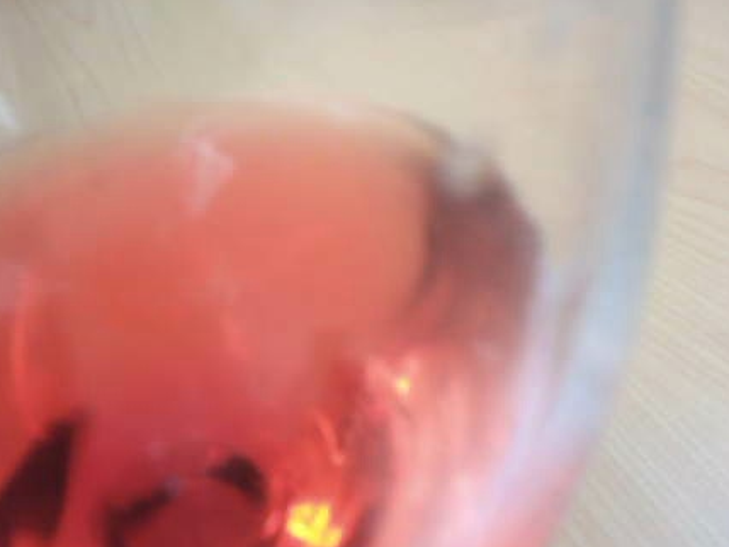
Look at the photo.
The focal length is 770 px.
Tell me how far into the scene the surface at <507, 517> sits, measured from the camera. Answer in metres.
0.202
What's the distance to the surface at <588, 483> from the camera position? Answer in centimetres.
20.3
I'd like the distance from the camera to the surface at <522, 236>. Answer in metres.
0.289
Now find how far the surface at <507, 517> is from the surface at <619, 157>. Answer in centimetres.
17.6
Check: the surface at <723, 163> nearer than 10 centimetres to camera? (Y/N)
N
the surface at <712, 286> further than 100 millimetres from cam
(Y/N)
Y
